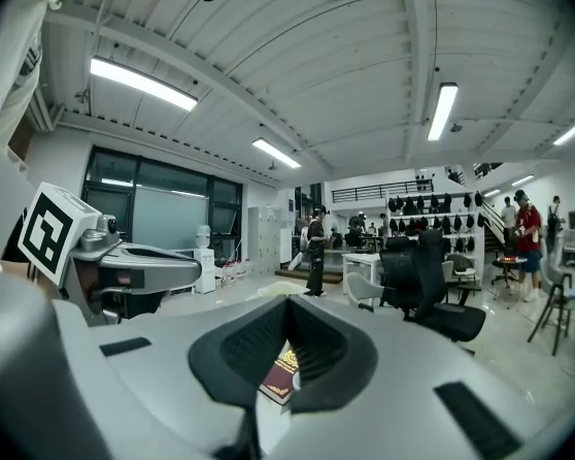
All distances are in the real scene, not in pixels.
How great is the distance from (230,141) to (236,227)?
235.1cm

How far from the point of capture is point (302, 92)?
1.501 m

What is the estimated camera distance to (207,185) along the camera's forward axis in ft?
11.581

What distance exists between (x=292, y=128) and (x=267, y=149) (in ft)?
1.807

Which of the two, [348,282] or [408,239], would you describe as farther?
[408,239]

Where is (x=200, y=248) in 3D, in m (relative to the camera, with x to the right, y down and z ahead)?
(-1.706, 0.368, 2.823)

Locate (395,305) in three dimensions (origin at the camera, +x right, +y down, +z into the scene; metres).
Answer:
(1.012, 0.728, 1.229)

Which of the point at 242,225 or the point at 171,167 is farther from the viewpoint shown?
the point at 242,225

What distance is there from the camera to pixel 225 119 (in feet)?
6.365

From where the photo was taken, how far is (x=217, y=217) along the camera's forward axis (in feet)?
12.662

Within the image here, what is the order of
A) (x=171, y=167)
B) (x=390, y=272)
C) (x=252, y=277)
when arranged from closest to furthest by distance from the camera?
(x=390, y=272) → (x=171, y=167) → (x=252, y=277)

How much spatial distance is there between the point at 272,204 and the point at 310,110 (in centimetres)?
324.6

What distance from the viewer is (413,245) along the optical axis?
188.1 centimetres

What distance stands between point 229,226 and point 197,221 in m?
0.993

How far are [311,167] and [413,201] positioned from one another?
2.564 meters

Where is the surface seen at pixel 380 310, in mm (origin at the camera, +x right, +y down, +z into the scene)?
(851, 752, 1225)

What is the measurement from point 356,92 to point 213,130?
223.1cm

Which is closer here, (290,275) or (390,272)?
(390,272)

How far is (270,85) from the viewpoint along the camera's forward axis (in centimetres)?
138.1

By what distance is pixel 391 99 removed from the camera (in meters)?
1.420

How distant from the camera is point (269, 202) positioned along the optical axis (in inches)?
186.49

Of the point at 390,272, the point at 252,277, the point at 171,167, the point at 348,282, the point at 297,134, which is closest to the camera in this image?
the point at 348,282

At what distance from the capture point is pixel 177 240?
2971mm
